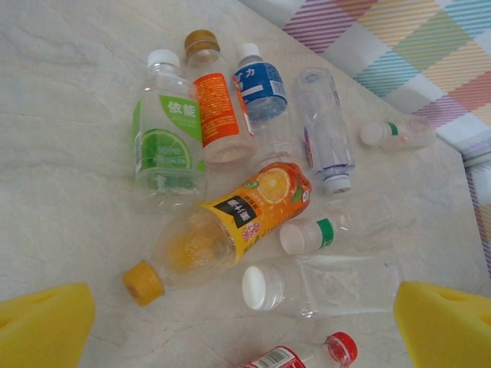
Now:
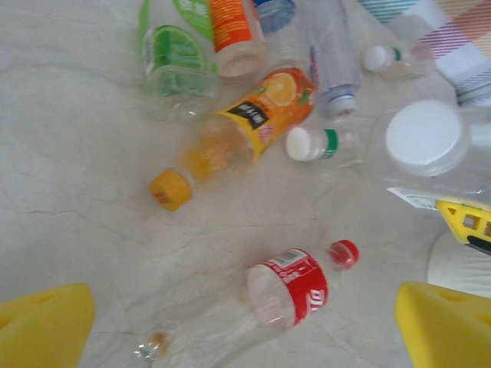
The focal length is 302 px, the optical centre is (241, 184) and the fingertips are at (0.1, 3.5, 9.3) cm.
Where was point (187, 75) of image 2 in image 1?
[172, 175]
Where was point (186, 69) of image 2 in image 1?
[172, 169]
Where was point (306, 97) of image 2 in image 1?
[300, 194]
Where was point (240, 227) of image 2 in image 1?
[226, 319]
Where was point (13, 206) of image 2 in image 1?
out of view
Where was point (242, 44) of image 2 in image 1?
[229, 138]
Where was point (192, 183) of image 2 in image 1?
[166, 279]
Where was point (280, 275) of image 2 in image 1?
out of view
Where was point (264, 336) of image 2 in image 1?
out of view
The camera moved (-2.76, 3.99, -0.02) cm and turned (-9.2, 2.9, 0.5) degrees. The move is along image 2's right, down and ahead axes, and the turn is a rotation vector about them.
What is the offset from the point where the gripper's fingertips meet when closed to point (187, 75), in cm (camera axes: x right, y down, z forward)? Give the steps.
Match in image 1: (172, 175)
Lens distortion: small
Without the rotation = (172, 175) rotated by (9.2, -2.9, -0.5) degrees = (154, 126)
Shift in y = 126 - 75 = 51 px
Pixels from centre = 126 - 184 = -58 px
Depth = (focal length * move down - pixels from centre * move ahead) / shift = (302 * 3.99 - (-58) * (-0.02)) / 51 = (1204.98 - 1.16) / 51 = 1203.82 / 51 = 23.6 cm
Right of the camera = (x - centre x) * depth / focal length = (187 - 241) * 23.6 / 302 = -4.2 cm
Down from the camera = (y - centre y) * depth / focal length = (75 - 184) * 23.6 / 302 = -8.5 cm
Offset = (right, down, depth) - fingertips = (-4.2, -8.5, 23.6) - (0.1, 3.5, 9.3) = (-4.3, -12.0, 14.3) cm
Between the fingers? no
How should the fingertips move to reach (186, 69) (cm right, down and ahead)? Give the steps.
Match in image 1: (172, 169)
Lens distortion: small
Without the rotation = (172, 169) rotated by (9.2, -2.9, -0.5) degrees = (154, 120)
Shift in y = 120 - 69 = 51 px
Pixels from centre = 120 - 184 = -64 px
Depth = (focal length * move down - pixels from centre * move ahead) / shift = (302 * 3.99 - (-64) * (-0.02)) / 51 = (1204.98 - 1.28) / 51 = 1203.7 / 51 = 23.6 cm
Right of the camera: about -4.3 cm
Down from the camera: about -9.1 cm
Offset = (right, down, depth) - fingertips = (-4.3, -9.1, 23.6) - (0.1, 3.5, 9.3) = (-4.4, -12.6, 14.3) cm
Between the fingers? no
